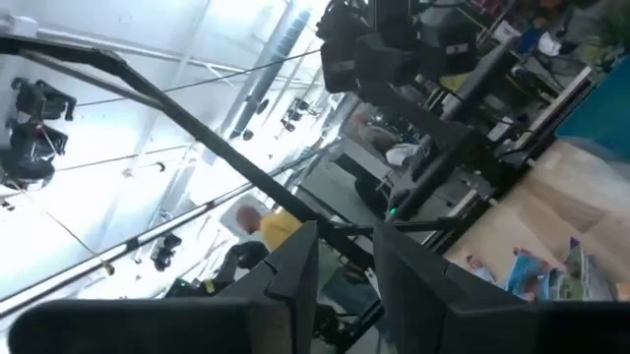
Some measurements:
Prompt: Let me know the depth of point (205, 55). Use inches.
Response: 128.3 inches

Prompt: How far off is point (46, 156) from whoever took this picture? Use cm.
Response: 251.2 centimeters

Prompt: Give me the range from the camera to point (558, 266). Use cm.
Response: 40.1 centimeters

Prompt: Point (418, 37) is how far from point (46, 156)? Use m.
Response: 3.101 meters

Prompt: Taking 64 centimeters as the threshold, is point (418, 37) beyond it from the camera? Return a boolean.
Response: False

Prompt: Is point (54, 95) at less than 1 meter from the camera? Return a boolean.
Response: False

